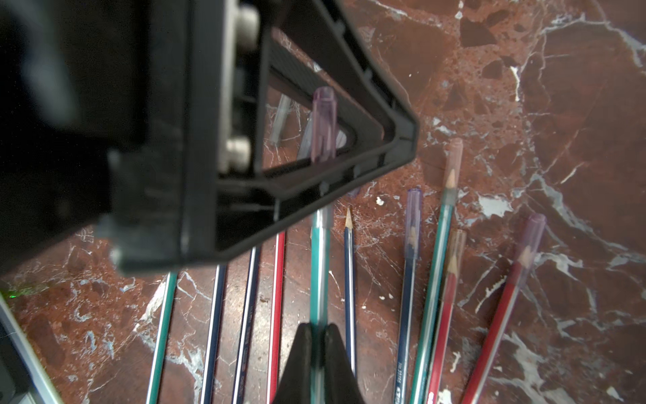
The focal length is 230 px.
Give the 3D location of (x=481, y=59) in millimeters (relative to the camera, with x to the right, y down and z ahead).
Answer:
(130, -105, 179)

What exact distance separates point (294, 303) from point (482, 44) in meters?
0.240

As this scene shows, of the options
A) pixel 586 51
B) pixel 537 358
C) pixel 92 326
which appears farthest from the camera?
pixel 92 326

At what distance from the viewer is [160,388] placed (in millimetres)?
178

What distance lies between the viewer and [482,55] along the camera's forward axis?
179 mm

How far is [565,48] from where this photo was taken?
17.0 centimetres

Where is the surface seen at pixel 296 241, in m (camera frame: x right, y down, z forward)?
(-0.016, 0.028, 0.179)

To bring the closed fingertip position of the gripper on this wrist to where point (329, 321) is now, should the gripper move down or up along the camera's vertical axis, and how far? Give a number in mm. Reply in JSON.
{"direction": "down", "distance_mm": 30}

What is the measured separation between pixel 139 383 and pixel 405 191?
0.253 metres

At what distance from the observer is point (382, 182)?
6.94 inches

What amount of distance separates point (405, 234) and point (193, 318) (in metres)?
0.177

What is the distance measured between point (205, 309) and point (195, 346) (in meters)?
0.027

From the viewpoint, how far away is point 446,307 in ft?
0.497

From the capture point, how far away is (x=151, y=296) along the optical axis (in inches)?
7.53

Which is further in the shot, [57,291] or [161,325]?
[57,291]

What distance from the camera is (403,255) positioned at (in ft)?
0.543

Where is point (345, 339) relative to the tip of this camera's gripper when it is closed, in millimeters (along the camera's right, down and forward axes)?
(20, 41, 69)

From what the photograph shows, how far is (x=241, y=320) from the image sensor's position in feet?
0.578

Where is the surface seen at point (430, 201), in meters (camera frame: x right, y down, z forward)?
(0.085, -0.001, 0.169)

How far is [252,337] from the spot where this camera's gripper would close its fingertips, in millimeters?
102

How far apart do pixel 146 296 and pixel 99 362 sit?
62 millimetres

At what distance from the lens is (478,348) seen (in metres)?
0.150

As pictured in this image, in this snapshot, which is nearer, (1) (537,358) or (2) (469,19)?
(1) (537,358)

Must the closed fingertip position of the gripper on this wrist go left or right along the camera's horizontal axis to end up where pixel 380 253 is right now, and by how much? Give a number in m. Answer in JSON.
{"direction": "right", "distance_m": 0.046}

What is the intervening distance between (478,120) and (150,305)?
0.972ft

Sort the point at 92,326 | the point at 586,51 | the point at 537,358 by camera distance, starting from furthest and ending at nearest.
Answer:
the point at 92,326
the point at 586,51
the point at 537,358

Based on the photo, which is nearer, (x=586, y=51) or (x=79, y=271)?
(x=586, y=51)
